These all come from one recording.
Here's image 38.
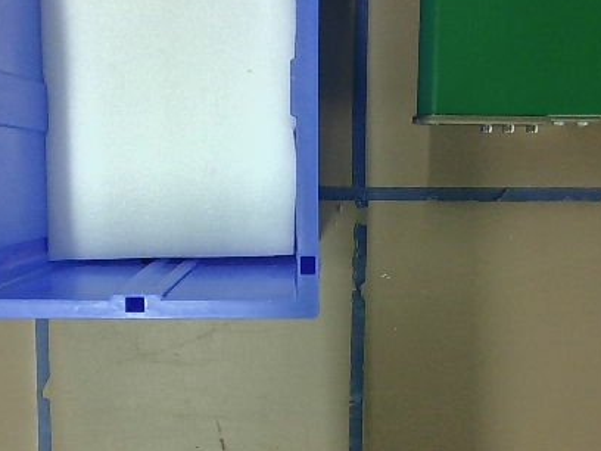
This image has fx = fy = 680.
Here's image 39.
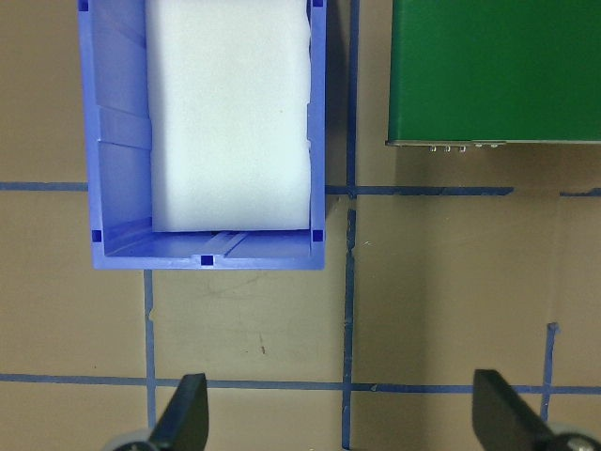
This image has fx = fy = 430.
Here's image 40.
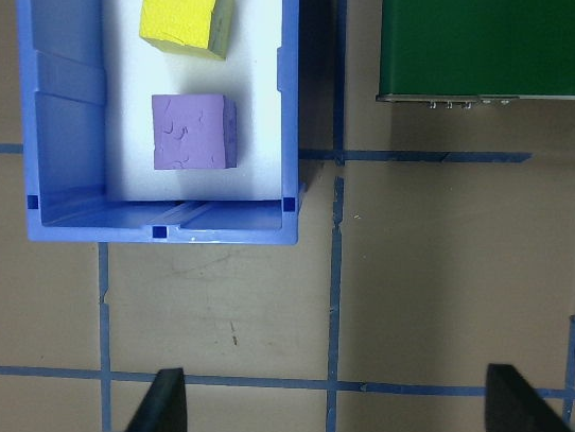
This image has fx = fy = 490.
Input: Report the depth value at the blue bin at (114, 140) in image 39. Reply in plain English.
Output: In camera coordinates, the blue bin at (114, 140) in image 39 has a depth of 39 cm.
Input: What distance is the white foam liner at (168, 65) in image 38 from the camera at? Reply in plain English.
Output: From the look of it, the white foam liner at (168, 65) in image 38 is 46 cm from the camera.
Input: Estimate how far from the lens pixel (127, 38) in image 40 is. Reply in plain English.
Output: Looking through the camera, pixel (127, 38) in image 40 is about 45 cm away.
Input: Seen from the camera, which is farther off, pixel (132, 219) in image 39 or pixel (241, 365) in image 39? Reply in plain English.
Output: Seen from the camera, of pixel (132, 219) in image 39 and pixel (241, 365) in image 39 the further one is pixel (241, 365) in image 39.
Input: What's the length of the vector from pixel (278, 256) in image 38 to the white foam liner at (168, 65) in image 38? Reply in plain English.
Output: From pixel (278, 256) in image 38 to the white foam liner at (168, 65) in image 38 it is 15 cm.
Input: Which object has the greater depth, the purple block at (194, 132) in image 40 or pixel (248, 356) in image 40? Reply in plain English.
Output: Depth comparison of the purple block at (194, 132) in image 40 and pixel (248, 356) in image 40: the farther is pixel (248, 356) in image 40.
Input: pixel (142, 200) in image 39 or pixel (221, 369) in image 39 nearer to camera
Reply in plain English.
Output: Of pixel (221, 369) in image 39 and pixel (142, 200) in image 39, the one nearer the lens is pixel (142, 200) in image 39.
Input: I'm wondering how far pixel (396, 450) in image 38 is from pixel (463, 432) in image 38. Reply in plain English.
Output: The 3D distance between pixel (463, 432) in image 38 and pixel (396, 450) in image 38 comes to 5 cm.
